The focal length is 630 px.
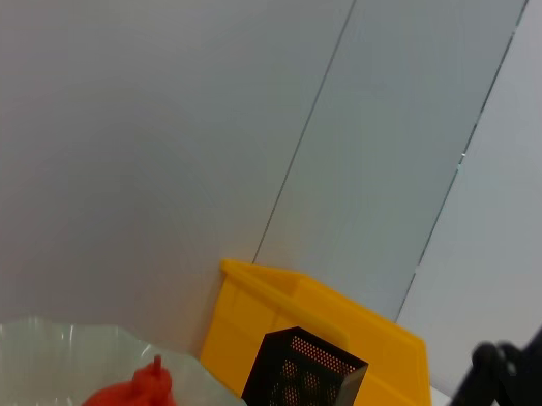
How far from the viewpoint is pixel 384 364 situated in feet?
2.216

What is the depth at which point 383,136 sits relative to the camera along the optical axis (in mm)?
845

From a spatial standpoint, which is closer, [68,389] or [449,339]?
[68,389]

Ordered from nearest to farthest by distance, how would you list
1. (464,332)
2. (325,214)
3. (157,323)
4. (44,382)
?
(44,382), (157,323), (325,214), (464,332)

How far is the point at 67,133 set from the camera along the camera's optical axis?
20.31 inches

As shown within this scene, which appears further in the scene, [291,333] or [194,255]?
[194,255]

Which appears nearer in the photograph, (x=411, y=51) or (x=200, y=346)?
(x=200, y=346)

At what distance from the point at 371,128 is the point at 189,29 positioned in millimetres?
330

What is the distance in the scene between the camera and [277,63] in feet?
2.155

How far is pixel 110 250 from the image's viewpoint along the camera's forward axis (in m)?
0.583

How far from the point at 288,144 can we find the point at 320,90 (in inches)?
2.89

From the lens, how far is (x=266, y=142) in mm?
683

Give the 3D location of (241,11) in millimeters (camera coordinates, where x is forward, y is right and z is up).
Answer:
(601, -28, 183)

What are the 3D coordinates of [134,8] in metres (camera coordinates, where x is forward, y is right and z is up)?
(0.522, -0.113, 0.162)

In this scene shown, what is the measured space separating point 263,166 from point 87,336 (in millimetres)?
267

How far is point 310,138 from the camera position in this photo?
735mm

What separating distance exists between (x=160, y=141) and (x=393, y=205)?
447 mm

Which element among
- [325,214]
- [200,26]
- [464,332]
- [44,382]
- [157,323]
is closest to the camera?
[44,382]

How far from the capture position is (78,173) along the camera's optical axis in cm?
53.4

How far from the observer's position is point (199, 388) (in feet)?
1.699

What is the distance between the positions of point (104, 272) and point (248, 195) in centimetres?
18.1

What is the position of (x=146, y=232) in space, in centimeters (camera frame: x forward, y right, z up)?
(60.6, -12.0, -2.9)

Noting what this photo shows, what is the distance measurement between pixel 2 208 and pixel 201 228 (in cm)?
21.1
